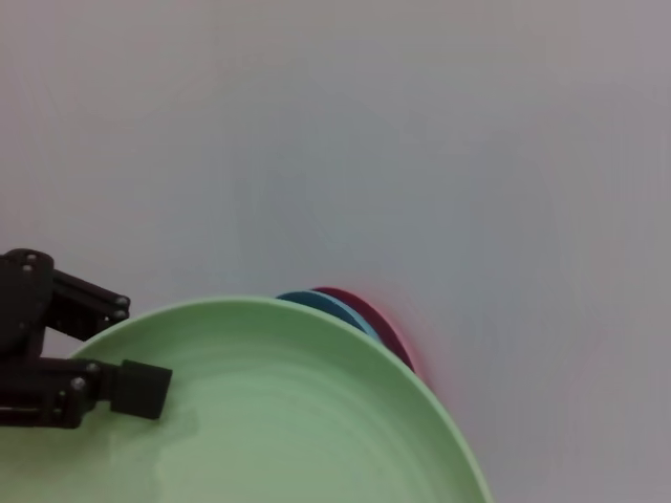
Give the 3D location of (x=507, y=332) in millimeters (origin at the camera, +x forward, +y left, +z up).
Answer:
(412, -107, -52)

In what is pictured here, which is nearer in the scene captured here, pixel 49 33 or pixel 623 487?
pixel 623 487

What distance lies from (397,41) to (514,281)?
0.17 m

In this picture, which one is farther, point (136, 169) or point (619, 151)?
point (136, 169)

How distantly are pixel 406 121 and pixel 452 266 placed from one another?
0.10 metres

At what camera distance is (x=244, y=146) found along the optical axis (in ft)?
1.60

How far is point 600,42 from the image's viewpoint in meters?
0.36

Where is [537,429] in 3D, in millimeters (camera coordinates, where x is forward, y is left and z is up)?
(422, -128, -116)

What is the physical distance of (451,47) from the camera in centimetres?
39.7

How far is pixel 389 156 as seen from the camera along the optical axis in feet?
1.41

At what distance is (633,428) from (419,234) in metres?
0.18

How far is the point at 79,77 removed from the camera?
1.826 ft

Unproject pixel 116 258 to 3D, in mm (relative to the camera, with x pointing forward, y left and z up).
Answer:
(578, 204, -5)

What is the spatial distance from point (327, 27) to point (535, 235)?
0.20 meters

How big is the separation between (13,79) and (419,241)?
0.42m

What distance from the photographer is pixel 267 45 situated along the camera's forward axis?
462mm

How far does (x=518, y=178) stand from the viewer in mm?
391

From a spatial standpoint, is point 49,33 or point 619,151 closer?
point 619,151

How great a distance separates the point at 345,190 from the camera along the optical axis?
17.79 inches

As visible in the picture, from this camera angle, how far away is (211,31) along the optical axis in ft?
1.59

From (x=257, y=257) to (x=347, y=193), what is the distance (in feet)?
0.32
